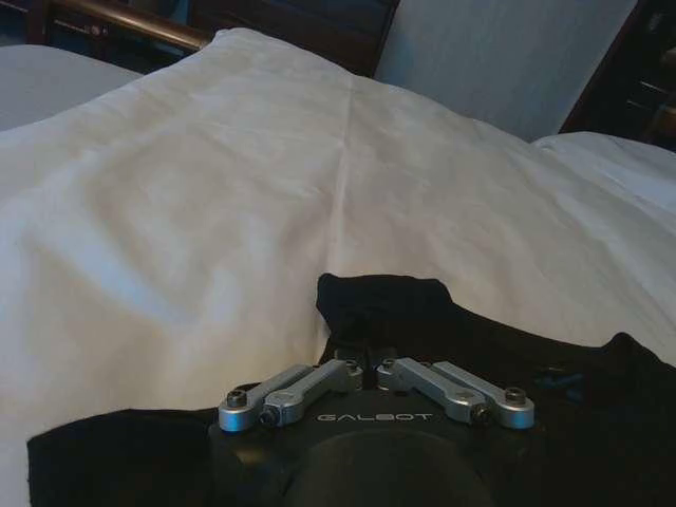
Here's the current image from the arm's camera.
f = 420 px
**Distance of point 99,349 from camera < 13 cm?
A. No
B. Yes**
A

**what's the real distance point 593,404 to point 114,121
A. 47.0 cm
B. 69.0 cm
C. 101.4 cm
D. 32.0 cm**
A

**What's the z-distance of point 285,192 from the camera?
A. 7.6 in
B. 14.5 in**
B

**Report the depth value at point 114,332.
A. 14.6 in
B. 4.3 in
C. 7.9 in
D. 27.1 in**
C

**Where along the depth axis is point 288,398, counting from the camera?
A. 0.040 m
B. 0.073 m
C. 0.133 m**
C

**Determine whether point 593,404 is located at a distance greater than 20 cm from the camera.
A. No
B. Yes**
B

